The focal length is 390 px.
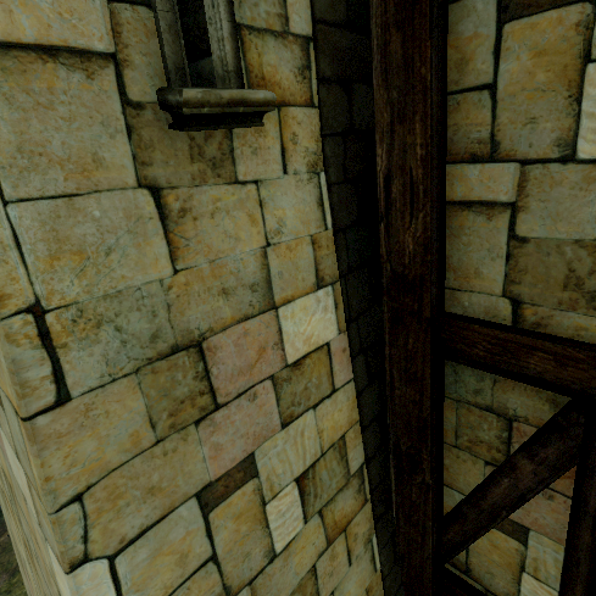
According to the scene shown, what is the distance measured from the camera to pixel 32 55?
123cm

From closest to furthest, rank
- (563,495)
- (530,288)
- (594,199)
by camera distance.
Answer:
(594,199) → (530,288) → (563,495)

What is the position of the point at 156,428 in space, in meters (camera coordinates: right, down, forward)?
(-0.63, 0.57, 1.79)

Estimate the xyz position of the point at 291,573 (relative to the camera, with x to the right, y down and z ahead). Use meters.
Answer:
(-0.04, 1.71, 2.61)

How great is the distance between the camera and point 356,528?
3.11 metres

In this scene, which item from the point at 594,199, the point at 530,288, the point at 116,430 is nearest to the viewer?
the point at 116,430

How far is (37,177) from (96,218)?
235 mm

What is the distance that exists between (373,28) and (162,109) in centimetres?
134

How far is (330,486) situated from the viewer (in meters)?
2.80

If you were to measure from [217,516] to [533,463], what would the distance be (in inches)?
77.9

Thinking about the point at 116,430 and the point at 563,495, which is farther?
the point at 563,495

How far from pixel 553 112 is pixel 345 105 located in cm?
113

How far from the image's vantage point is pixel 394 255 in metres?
2.53

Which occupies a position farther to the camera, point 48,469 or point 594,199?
point 594,199

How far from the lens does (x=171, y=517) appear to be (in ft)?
6.27

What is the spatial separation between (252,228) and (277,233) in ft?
0.58

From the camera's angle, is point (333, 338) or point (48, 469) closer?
point (48, 469)

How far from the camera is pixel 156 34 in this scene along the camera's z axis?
1.49 metres

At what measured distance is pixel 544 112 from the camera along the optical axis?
1859 mm

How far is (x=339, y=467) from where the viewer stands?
285 centimetres

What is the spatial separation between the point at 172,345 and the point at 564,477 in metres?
2.49

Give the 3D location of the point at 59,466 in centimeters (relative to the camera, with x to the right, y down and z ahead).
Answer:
(-89, 62, 152)

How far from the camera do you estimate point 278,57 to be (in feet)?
6.36
